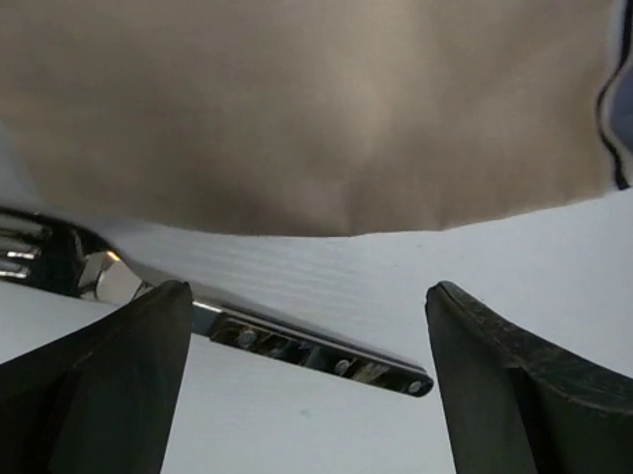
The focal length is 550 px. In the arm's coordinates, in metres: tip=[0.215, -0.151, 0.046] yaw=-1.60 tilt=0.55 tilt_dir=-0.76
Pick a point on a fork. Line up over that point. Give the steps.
Fork: at (42, 253)
Spot straight below the gripper: (272, 238)
Error right in the picture ~ -0.065 m
Error up in the picture ~ 0.009 m (measured parallel to the ground, though from here the point appears below the landing spot)
Picture right, in the arm's axes = (cos(yaw), sin(yaw)) = (cos(-1.60), sin(-1.60)) = (-0.029, -1.000)
Picture up, in the arm's axes = (-sin(yaw), cos(yaw)) = (1.000, -0.029)
Move = error right * picture right + error up * picture up = -0.065 * (-0.029, -1.000) + 0.009 * (1.000, -0.029) = (0.011, 0.065) m
Target = tip + move = (0.215, -0.151) + (0.011, 0.065) = (0.226, -0.086) m
Length of the move = sqrt(0.011**2 + 0.065**2) = 0.066 m
Lined up before moving (within 0.02 m)? 0.066 >= 0.02, so no
